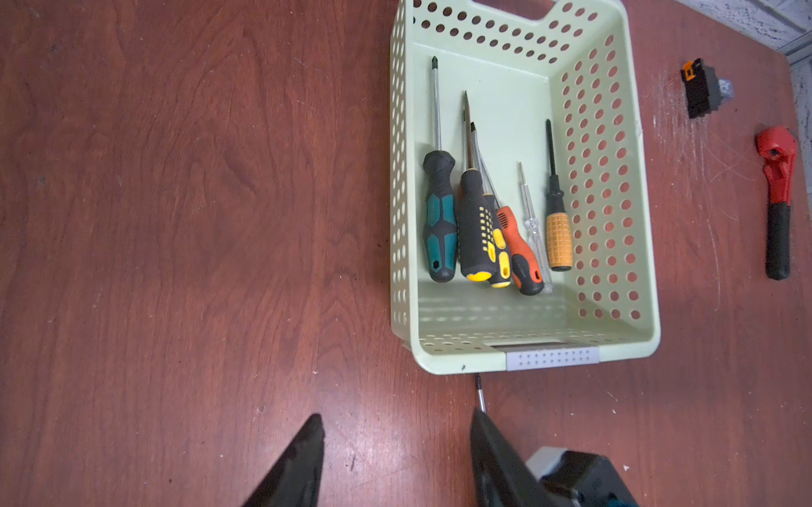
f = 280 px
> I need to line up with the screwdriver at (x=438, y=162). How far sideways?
0.03 m right
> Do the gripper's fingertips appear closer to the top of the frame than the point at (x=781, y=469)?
yes
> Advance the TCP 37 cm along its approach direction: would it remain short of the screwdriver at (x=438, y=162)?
no
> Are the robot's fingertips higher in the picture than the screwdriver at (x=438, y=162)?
no
